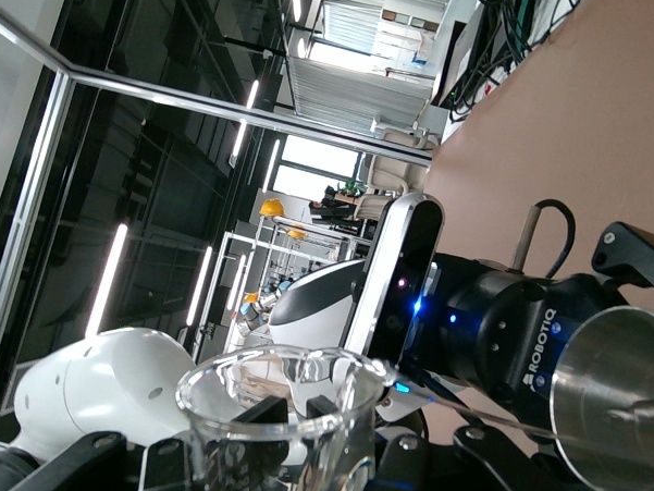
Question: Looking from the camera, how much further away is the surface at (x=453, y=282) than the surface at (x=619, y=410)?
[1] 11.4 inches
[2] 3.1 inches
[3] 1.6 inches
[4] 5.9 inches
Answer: 2

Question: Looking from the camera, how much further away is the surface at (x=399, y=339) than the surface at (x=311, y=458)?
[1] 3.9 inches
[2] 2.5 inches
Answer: 1

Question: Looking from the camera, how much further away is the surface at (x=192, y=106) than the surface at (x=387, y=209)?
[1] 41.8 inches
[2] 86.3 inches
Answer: 1

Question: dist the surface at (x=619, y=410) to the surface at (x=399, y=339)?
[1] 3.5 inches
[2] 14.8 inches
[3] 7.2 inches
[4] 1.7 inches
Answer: 1

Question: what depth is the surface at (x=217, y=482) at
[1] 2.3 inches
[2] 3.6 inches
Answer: 2

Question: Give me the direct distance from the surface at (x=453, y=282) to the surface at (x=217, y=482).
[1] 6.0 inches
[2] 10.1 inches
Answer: 1

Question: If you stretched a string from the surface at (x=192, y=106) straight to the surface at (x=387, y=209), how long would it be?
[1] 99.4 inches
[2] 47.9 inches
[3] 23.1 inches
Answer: 2

